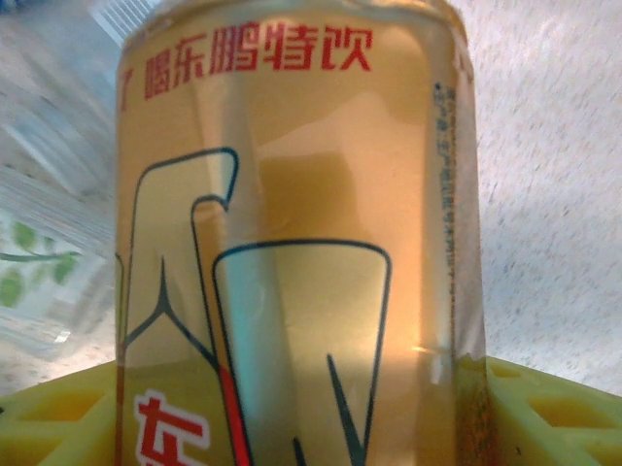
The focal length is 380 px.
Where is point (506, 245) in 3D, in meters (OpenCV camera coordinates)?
(0.148, 0.010, 0.284)

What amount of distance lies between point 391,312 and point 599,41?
0.455 meters

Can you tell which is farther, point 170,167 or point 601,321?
point 601,321

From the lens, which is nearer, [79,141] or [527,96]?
[79,141]

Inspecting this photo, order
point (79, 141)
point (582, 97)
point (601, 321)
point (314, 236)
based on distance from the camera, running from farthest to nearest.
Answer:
point (582, 97) > point (601, 321) > point (79, 141) > point (314, 236)

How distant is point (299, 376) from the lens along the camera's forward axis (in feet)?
0.178

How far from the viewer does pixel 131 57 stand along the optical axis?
66 millimetres

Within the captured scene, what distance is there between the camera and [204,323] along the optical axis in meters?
0.058

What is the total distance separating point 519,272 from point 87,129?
0.956ft

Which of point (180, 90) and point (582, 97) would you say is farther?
point (582, 97)

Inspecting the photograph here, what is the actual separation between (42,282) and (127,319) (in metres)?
0.092

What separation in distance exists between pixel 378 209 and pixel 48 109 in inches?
6.33

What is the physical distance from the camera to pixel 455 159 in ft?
0.205

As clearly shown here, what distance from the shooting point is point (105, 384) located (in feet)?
0.235

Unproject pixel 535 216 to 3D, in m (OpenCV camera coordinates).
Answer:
(0.179, -0.013, 0.299)

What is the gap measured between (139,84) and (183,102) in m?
0.010

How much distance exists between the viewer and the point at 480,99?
29.9 cm

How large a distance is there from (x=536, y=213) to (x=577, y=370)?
125 mm

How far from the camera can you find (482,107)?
0.299m

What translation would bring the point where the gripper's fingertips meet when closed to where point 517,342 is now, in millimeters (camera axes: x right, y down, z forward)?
(149, 46, 180)

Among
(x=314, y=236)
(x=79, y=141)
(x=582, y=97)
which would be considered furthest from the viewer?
(x=582, y=97)

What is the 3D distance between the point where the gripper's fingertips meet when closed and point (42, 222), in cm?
11.4

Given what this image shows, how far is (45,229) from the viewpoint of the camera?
135 mm

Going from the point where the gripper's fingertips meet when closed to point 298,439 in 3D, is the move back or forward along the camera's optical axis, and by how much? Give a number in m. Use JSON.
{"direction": "back", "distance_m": 0.040}

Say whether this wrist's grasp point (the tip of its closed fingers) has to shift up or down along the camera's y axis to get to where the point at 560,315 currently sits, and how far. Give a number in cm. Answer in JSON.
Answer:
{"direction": "down", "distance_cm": 3.0}

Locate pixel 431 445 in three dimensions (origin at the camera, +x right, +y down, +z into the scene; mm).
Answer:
(18, 33, 58)

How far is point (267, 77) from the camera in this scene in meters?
0.058
